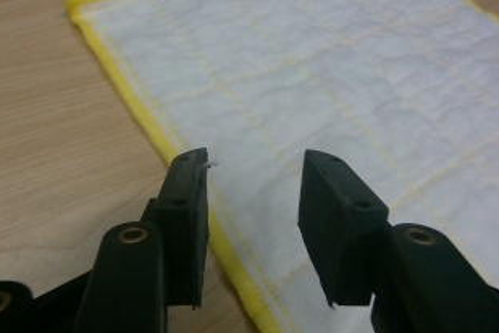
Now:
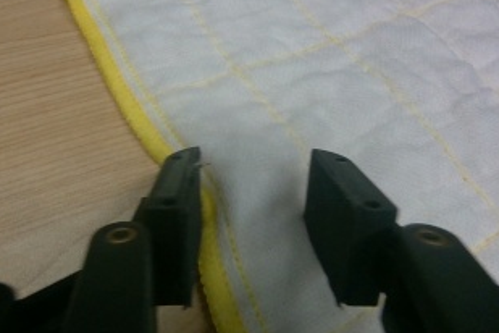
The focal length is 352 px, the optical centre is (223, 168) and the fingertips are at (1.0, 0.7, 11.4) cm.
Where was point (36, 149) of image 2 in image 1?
[70, 146]
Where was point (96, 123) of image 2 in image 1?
[115, 126]
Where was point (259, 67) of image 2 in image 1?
[236, 82]
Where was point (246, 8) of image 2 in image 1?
[223, 37]
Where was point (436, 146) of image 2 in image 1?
[366, 137]
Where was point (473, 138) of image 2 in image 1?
[390, 131]
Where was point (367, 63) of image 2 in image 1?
[315, 80]
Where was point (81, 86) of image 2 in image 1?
[100, 97]
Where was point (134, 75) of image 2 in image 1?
[141, 87]
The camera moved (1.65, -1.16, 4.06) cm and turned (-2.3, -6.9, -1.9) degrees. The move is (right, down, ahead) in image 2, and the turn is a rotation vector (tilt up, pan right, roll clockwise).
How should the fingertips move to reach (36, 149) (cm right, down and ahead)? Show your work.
In image 1: (70, 146)
Lens distortion: small
Without the rotation = (70, 146) rotated by (2.3, 6.9, 1.9) degrees = (119, 129)
Shift in x = 119 - 36 = 83 px
Pixels from centre = 119 - 223 = -104 px
Depth = (focal length * move right - pixels from centre * move ahead) / shift = (352 * 1.65 - (-104) * 4.06) / 83 = (580.8 - (-422.24)) / 83 = 1003.04 / 83 = 12.1 cm
Right of the camera = (x - centre x) * depth / focal length = (36 - 223) * 12.1 / 352 = -6.4 cm
Down from the camera = (y - centre y) * depth / focal length = (149 - 168) * 12.1 / 352 = -0.7 cm
From the fingertips = (right, down, depth) - fingertips = (-6.4, -0.7, 12.1) - (1.0, 0.7, 11.4) = (-7.4, -1.4, 0.7) cm
Between the fingers? no
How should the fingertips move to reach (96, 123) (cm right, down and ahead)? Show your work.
In image 1: (115, 126)
Lens distortion: small
Without the rotation = (115, 126) rotated by (2.3, 6.9, 1.9) degrees = (161, 110)
Shift in x = 161 - 96 = 65 px
Pixels from centre = 161 - 223 = -62 px
Depth = (focal length * move right - pixels from centre * move ahead) / shift = (352 * 1.65 - (-62) * 4.06) / 65 = (580.8 - (-251.72)) / 65 = 832.52 / 65 = 12.8 cm
Right of the camera = (x - centre x) * depth / focal length = (96 - 223) * 12.8 / 352 = -4.6 cm
Down from the camera = (y - centre y) * depth / focal length = (123 - 168) * 12.8 / 352 = -1.6 cm
From the fingertips = (right, down, depth) - fingertips = (-4.6, -1.6, 12.8) - (1.0, 0.7, 11.4) = (-5.6, -2.3, 1.4) cm
Between the fingers? no
